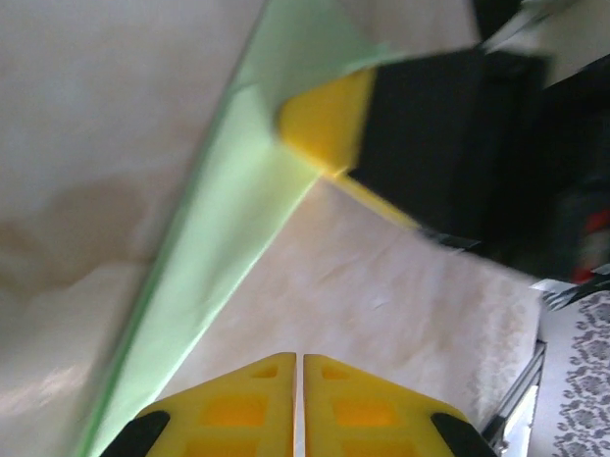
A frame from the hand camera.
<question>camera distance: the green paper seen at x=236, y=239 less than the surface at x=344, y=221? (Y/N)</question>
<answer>Y</answer>
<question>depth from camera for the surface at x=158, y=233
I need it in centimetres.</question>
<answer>11.8 centimetres</answer>
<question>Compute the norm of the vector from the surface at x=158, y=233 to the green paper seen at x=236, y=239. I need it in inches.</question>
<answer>1.2 inches</answer>
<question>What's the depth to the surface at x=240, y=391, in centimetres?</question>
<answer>7.0 centimetres</answer>
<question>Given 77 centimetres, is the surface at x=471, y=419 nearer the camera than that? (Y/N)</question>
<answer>Y</answer>
